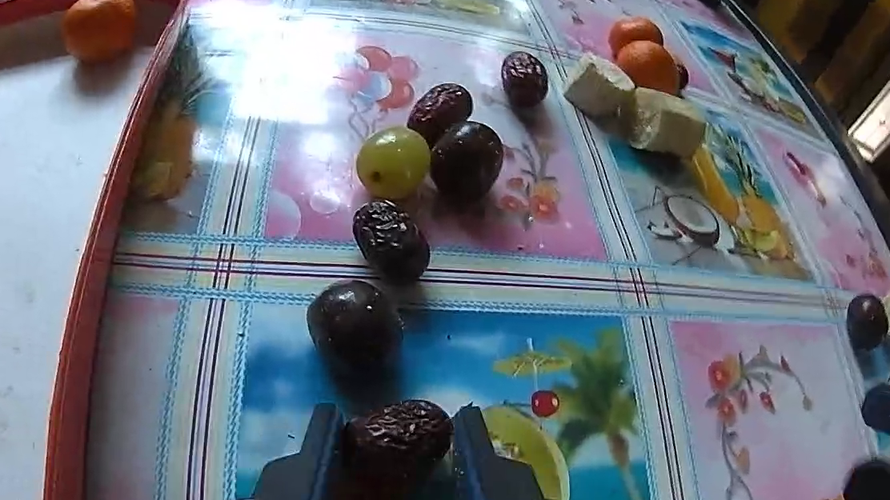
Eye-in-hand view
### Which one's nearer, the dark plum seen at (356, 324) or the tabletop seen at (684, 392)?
Going with the dark plum.

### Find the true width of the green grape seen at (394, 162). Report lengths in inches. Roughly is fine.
Just about 1 inch.

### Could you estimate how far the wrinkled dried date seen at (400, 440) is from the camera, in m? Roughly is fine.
It's roughly 0.11 metres from the lens.

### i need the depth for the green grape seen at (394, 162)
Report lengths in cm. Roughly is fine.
About 15 centimetres.

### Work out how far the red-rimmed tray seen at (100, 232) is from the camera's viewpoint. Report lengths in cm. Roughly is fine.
Depth: 11 centimetres.

